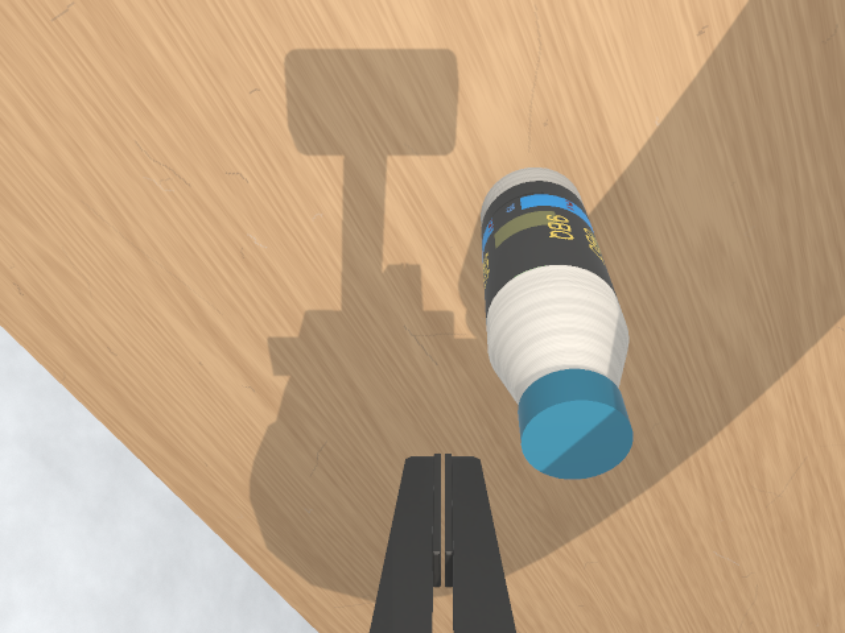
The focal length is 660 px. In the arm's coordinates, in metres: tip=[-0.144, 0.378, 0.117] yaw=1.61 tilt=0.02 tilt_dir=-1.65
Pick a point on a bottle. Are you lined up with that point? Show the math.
Bottle: at (555, 325)
Going straight down, the gripper lands at: (453, 125)
Gap right in the picture ≈ 0.031 m
Gap up in the picture ≈ -0.023 m
Picture right, in the arm's axes = (cos(yaw), sin(yaw)) = (cos(1.61), sin(1.61)) = (-0.039, 0.999)
Picture up, in the arm's axes = (-sin(yaw), cos(yaw)) = (-0.999, -0.039)
Move = gap right × picture right + gap up × picture up = 0.031 × (-0.039, 0.999) + (-0.023) × (-0.999, -0.039) = (0.022, 0.032) m
Target = tip + move = (-0.144, 0.378) + (0.022, 0.032) = (-0.122, 0.410) m
Distance to move = √(0.022² + 0.032²) = 0.039 m
Lined up (within 0.02 m)? 0.039 ≥ 0.02, so no
